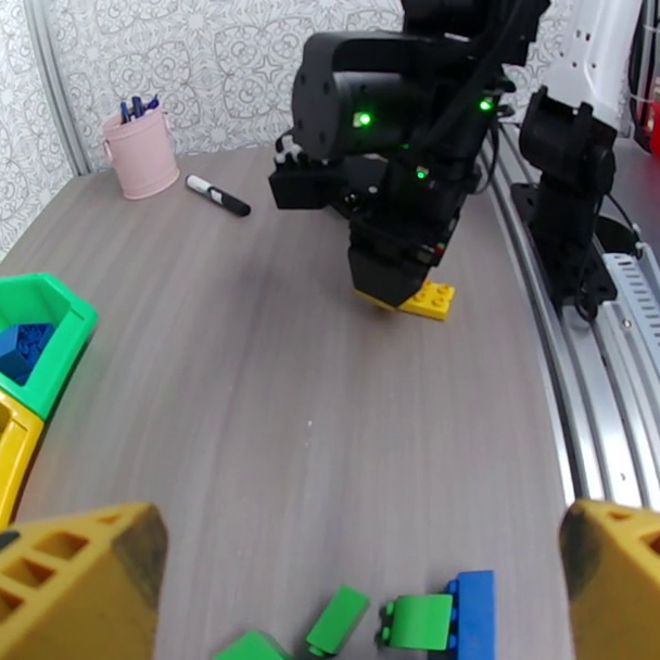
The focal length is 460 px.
Drag the blue brick at (x=471, y=612) horizontally toward the nearest side edge of the frame. Which of its sides is at the back, left or right?
(a) right
(b) left
Answer: (b) left
Pushing it away from the image centre, which direction does the blue brick at (x=471, y=612) go: right or left?
(a) right
(b) left
Answer: (a) right
